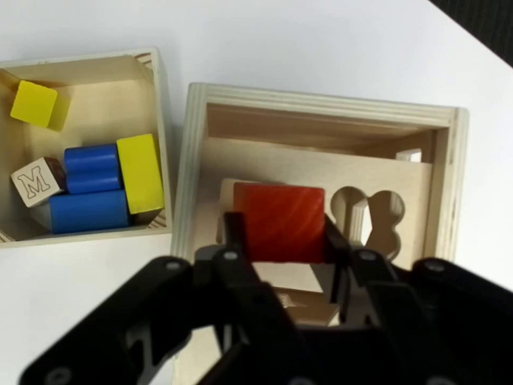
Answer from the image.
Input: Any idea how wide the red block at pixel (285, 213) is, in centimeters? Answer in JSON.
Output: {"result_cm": 3.1}
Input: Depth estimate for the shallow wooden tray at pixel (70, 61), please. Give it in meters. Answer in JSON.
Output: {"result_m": 0.278}
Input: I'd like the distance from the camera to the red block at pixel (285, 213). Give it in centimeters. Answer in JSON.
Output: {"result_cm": 15.0}
